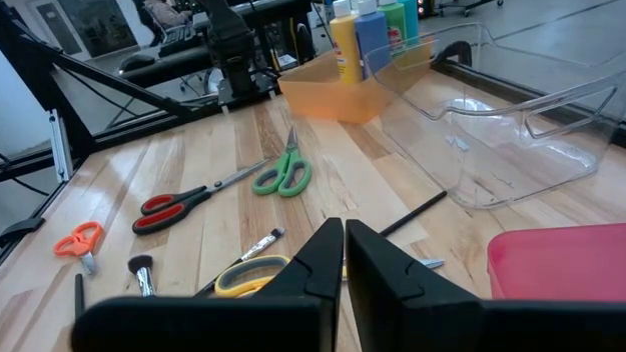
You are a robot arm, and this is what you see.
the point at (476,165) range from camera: 348 mm
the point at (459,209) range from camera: 313 mm
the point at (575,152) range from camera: 339 mm
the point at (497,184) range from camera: 327 mm
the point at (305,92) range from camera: 560 mm
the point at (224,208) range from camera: 410 mm
